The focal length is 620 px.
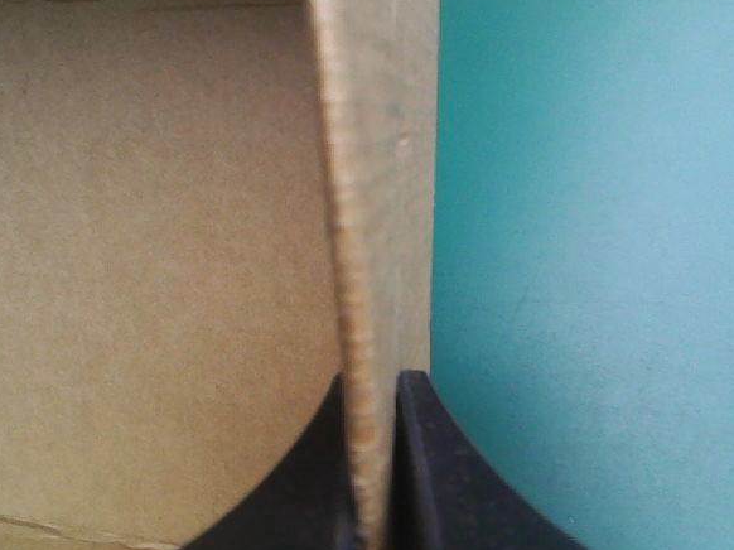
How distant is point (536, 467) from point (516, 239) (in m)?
0.140

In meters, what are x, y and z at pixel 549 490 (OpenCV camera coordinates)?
(0.101, 0.119, 0.351)

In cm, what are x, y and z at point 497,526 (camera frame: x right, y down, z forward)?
(1.5, 2.8, 7.2)

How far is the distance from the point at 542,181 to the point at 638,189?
5.9 cm

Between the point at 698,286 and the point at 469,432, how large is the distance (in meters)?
0.157

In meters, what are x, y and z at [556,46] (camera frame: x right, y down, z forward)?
(0.135, -0.164, 0.441)

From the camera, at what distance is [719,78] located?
0.397 m

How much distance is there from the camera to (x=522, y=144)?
1.391ft

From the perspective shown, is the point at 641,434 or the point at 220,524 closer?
the point at 220,524

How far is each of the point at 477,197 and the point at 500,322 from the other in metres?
0.089

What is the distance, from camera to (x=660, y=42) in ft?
1.369

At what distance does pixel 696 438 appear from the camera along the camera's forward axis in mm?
338

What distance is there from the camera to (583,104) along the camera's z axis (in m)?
0.420

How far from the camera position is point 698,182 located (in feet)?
1.248

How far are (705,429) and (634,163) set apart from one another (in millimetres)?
165

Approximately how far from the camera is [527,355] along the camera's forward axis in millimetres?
378

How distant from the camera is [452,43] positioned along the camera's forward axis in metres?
0.469

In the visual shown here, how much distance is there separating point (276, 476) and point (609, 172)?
0.370 metres

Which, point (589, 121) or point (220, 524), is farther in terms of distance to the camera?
point (589, 121)

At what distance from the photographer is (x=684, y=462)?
33.6cm
